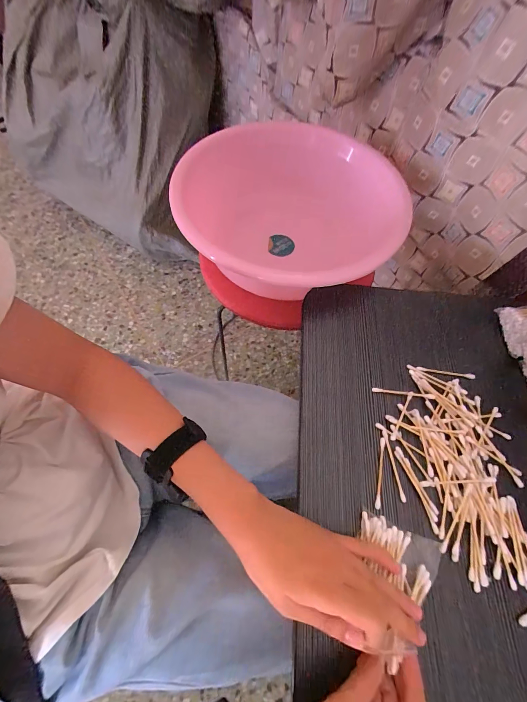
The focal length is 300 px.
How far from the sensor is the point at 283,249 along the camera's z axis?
0.53 m

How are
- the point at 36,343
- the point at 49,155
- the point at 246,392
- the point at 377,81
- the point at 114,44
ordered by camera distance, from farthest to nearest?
the point at 49,155, the point at 114,44, the point at 377,81, the point at 246,392, the point at 36,343

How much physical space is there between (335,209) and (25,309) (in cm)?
48.7

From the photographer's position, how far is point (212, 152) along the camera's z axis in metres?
0.48

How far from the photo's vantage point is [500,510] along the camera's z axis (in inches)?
11.23

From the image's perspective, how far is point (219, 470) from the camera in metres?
0.28

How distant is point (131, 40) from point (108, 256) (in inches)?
22.55

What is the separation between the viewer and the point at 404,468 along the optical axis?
0.31 metres

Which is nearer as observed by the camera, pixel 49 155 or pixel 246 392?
pixel 246 392

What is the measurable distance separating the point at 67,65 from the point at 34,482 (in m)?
0.92

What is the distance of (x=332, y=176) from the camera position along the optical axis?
0.50 metres

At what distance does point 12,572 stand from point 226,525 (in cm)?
18.9

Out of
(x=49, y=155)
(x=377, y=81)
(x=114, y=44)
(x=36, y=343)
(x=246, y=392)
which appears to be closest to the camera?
(x=36, y=343)

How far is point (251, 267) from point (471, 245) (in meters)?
0.41

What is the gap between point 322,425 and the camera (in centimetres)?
34.5

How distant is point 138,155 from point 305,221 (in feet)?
1.78

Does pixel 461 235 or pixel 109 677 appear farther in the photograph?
pixel 461 235

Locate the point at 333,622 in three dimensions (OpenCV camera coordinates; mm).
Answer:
(51, 197, 215)

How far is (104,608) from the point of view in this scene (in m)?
0.28

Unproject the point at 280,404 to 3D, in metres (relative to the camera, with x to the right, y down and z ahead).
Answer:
(0.021, 0.067, 0.370)

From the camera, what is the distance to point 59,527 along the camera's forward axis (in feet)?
0.92

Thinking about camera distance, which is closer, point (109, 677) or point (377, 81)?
point (109, 677)

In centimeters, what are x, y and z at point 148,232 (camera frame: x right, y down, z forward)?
(-34.0, -34.9, 87.2)
